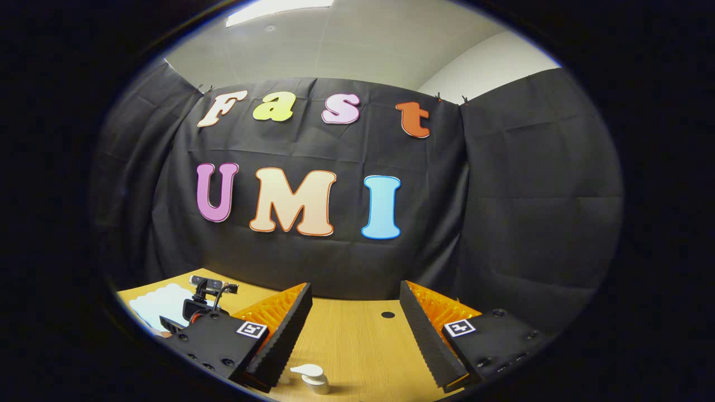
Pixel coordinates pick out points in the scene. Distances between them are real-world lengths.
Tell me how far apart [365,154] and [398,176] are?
0.664ft

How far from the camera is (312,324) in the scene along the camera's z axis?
1.691 ft

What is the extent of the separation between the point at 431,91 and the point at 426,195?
6.143 ft

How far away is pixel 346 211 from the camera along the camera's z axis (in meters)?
0.785

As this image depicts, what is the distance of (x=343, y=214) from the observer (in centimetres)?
78.2

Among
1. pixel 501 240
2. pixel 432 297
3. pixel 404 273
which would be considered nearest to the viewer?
pixel 432 297

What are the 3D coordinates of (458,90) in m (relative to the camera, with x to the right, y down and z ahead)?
(0.969, -1.247, 1.164)

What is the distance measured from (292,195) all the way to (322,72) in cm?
239.7

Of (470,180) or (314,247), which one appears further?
(470,180)

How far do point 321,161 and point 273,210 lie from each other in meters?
0.332

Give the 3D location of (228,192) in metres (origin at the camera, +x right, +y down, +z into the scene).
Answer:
(-0.600, -0.069, 0.672)

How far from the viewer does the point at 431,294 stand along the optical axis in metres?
0.117

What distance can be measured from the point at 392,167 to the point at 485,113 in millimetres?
738

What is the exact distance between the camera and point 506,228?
0.592m

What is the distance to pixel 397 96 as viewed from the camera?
90.1cm

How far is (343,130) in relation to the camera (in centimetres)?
83.1

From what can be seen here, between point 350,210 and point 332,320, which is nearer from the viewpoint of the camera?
point 332,320

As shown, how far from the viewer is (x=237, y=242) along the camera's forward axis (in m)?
0.674

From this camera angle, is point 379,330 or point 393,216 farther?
point 393,216

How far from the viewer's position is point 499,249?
0.603 meters

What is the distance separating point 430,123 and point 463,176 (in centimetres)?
40.0

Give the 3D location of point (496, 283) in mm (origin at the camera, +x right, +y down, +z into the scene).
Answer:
(635, 403, 556)

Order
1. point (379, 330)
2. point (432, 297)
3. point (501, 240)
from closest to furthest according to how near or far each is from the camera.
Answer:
1. point (432, 297)
2. point (379, 330)
3. point (501, 240)
